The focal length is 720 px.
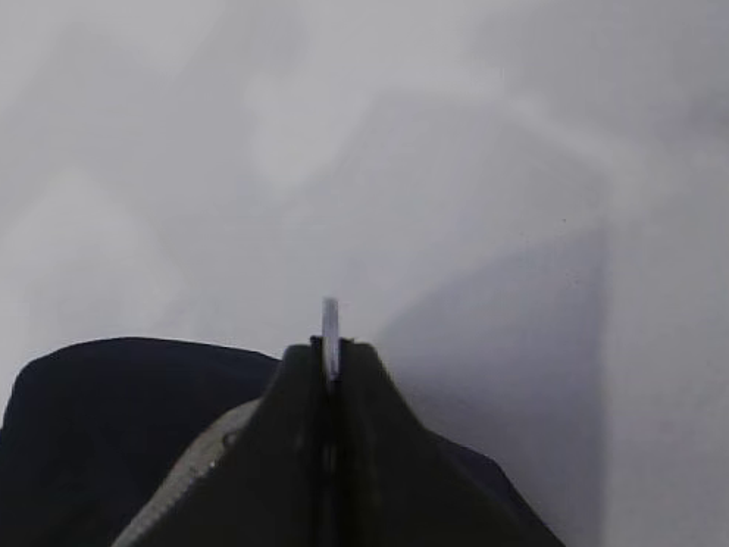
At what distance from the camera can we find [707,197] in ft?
1.05

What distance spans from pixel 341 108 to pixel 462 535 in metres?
0.37

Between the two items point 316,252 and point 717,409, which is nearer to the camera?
point 717,409

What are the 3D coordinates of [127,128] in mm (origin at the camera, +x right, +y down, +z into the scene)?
(-163, -100, 487)

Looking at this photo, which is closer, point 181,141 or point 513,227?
point 513,227

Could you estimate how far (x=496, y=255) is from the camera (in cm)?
35.1

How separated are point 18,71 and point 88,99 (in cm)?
9.5

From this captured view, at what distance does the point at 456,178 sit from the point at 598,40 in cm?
9.8

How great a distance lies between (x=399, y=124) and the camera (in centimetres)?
39.7

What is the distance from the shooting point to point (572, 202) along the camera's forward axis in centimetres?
34.4

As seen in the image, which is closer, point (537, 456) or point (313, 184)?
point (537, 456)

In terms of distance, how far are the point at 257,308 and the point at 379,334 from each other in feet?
0.25

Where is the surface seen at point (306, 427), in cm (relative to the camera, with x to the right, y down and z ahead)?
(-0.7, 1.9, 9.0)

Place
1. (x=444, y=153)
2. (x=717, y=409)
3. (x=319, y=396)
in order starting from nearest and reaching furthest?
1. (x=319, y=396)
2. (x=717, y=409)
3. (x=444, y=153)

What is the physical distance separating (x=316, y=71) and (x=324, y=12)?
4.3 cm

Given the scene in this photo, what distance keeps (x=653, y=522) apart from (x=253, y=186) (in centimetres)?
26.8

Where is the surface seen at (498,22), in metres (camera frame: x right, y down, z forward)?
(0.073, -0.136, 0.391)

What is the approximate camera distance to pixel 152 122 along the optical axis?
479mm

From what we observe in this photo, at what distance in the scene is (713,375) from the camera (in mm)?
300

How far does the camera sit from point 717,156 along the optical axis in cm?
32.3

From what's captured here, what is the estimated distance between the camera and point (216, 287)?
416 millimetres

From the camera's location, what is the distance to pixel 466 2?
405 mm

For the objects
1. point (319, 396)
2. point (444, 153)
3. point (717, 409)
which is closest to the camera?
point (319, 396)
